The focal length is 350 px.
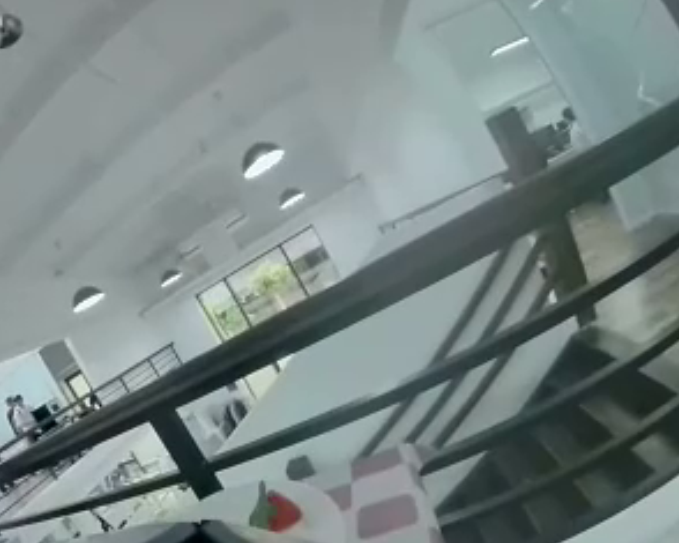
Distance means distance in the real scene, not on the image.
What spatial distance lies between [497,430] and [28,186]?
4.764 m

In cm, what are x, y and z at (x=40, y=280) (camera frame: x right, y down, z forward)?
(-453.8, -9.5, 417.6)

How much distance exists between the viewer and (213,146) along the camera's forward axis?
15.983 ft

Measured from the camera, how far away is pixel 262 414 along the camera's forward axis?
2.299 m

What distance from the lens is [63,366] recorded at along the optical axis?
4168mm

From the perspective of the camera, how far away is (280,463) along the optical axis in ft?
7.410

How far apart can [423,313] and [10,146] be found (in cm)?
411.1

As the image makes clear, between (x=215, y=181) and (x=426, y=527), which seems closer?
(x=426, y=527)

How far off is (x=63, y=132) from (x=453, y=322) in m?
4.113

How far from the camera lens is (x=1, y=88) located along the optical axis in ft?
6.850

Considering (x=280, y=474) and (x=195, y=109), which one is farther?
(x=195, y=109)

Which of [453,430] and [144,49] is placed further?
[144,49]

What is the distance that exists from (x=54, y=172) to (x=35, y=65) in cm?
147.8

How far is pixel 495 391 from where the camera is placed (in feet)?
7.608

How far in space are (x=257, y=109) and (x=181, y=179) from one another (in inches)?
57.95

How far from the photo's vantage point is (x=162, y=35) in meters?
3.072

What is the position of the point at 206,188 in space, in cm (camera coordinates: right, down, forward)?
(-193.5, -134.2, 519.1)

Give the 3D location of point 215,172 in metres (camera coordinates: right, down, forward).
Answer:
(-1.736, -1.540, 5.082)

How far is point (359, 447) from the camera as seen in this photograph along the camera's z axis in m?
2.288

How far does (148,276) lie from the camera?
5474mm

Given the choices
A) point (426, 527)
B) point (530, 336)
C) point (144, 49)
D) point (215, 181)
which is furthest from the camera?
point (215, 181)

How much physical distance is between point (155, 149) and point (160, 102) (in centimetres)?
72.8

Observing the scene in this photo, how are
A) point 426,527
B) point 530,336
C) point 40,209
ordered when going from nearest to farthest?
point 426,527 < point 530,336 < point 40,209
